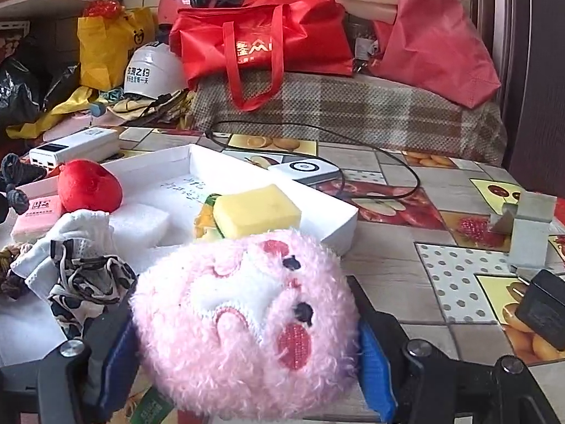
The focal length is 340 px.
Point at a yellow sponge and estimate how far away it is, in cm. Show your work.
Location: (254, 210)
Opposite edges: (214, 218), (294, 204)
Size in pixels = √((294 - 214)² + (218 - 204)²) = 81 px
Physical size ≈ 6.1 cm
Distance = focal length × physical size / size in pixels = 340 × 6.1 / 81 = 25.6 cm
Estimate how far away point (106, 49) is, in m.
0.812
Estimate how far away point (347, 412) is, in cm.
15.3
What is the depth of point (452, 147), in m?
0.613
